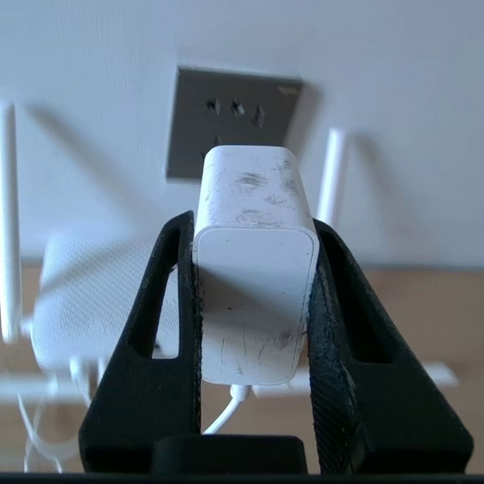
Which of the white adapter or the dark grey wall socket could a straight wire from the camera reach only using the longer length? the dark grey wall socket
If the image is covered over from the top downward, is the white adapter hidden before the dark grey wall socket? no
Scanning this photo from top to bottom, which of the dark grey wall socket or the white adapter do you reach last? the white adapter
